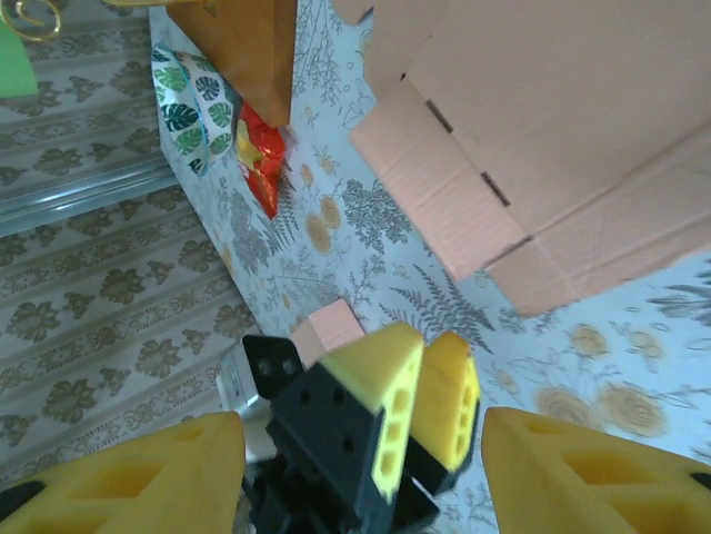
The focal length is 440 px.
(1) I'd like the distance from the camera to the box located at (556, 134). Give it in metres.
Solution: 0.183 metres.
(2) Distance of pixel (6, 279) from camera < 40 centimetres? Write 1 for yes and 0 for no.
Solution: 0
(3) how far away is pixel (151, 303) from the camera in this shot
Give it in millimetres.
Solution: 748 millimetres.
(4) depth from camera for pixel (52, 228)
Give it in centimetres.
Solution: 73.8 centimetres.
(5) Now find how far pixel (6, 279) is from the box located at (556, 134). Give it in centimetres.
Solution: 82.3 centimetres.
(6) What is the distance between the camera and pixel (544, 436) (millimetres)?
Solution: 76 millimetres.
